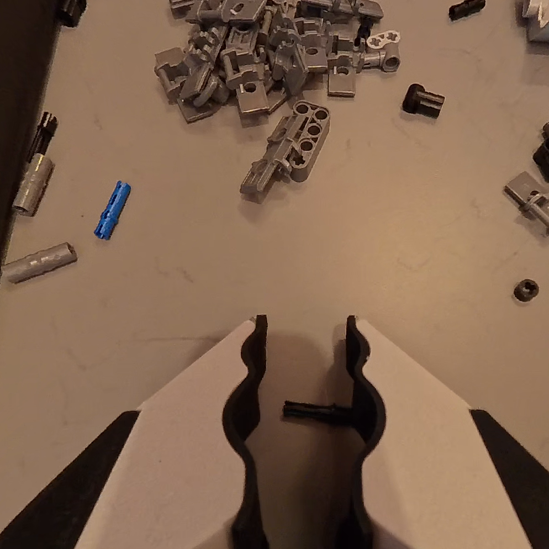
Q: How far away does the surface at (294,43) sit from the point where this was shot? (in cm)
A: It's about 19.4 centimetres away.
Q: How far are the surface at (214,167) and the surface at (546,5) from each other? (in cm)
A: About 16.0 centimetres.
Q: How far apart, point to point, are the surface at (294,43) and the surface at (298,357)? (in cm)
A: Just about 12.2 centimetres.
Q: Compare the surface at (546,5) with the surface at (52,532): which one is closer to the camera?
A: The surface at (52,532), I think.
